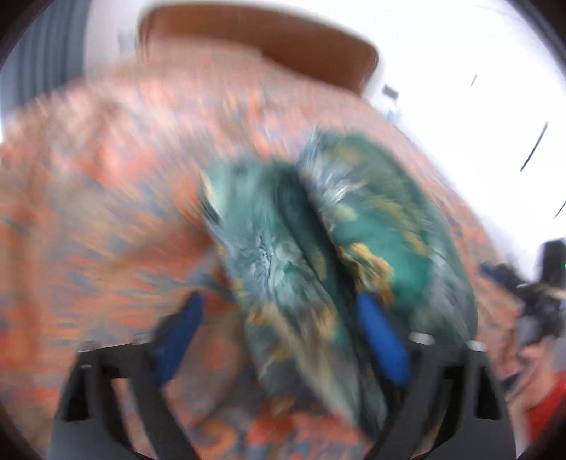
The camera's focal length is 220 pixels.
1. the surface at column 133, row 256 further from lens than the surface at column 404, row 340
Yes
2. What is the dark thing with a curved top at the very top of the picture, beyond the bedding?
A brown headboard
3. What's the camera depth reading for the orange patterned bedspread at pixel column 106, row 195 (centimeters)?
13.1 cm
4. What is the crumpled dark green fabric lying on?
It is lying on a bed covered with an orange and grey patterned spread.
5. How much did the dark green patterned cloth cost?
I can't tell the cloth's price from this photo.
